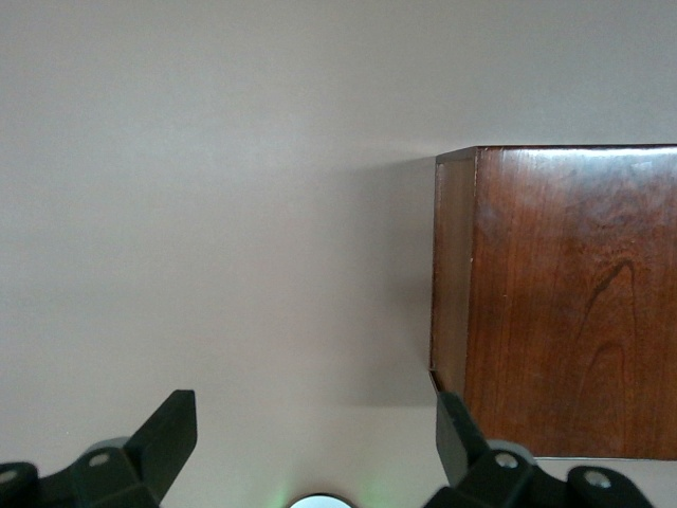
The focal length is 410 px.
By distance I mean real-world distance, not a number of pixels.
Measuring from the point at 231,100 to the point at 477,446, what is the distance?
59.6 centimetres

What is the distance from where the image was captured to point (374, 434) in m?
0.69

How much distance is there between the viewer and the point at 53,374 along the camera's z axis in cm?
69.4

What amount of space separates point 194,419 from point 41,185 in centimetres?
65.4

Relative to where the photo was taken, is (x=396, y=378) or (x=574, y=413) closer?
(x=574, y=413)

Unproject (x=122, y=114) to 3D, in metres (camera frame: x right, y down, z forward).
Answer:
(-0.328, -0.215, 0.608)

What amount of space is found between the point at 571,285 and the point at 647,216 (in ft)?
0.32

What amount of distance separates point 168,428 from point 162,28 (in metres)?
0.63

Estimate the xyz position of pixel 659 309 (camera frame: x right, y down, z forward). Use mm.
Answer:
(329, 53, 421)

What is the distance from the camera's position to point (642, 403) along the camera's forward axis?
1.448 feet

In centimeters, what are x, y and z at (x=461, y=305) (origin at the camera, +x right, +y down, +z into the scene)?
(13.4, 5.2, 45.7)

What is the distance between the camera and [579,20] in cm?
56.1

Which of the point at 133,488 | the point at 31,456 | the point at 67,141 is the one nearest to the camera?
the point at 133,488

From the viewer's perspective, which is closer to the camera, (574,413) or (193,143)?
(574,413)

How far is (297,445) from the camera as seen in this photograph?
2.309 feet

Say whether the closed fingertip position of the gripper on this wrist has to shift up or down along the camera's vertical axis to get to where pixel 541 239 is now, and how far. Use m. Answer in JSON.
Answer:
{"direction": "up", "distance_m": 0.081}

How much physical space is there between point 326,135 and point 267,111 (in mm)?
94

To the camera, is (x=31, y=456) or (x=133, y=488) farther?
(x=31, y=456)

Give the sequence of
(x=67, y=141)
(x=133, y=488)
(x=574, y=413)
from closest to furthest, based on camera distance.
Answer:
(x=133, y=488) < (x=574, y=413) < (x=67, y=141)

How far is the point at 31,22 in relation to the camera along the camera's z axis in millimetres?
588

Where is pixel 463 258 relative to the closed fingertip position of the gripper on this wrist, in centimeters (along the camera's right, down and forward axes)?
(14.3, -6.2, 28.2)

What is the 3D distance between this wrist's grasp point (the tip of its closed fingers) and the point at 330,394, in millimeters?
544

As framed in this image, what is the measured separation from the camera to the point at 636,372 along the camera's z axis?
435 millimetres

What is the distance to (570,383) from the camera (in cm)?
44.0

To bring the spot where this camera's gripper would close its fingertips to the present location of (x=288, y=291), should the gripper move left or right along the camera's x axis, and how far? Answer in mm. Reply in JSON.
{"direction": "left", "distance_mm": 75}

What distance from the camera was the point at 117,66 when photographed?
595mm
